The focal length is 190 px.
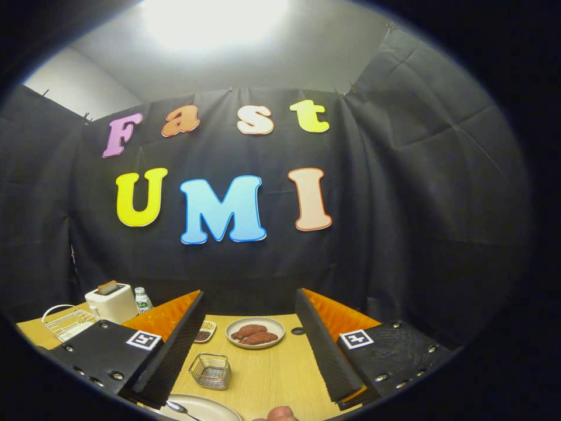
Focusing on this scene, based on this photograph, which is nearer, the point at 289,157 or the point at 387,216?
the point at 387,216

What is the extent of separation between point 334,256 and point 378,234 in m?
0.235

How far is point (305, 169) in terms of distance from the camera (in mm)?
864

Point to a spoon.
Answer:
[179, 408]

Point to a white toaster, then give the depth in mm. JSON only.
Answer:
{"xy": [112, 303], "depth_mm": 380}

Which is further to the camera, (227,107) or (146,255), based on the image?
(227,107)

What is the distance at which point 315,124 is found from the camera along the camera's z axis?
3.011 ft

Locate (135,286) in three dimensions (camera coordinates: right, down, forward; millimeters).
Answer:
(-703, 430, 671)

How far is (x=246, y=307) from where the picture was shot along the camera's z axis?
2.471 ft

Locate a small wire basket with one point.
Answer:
(211, 371)

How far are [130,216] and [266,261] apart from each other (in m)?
0.697

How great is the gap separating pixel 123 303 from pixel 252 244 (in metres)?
0.619

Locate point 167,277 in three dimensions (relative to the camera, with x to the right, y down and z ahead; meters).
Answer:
(-0.506, 0.351, 0.711)

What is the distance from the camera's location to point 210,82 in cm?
106.3

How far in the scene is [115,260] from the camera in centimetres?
66.6

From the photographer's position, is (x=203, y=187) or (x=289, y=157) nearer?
(x=203, y=187)

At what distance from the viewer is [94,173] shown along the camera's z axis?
0.689 metres

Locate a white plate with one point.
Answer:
[203, 408]

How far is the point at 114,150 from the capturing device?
2.397 ft

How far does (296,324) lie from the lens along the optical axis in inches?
23.34

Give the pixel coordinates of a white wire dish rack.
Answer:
(68,323)

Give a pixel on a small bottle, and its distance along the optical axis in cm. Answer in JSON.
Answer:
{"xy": [142, 300], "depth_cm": 45.6}

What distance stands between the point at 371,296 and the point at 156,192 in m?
1.148
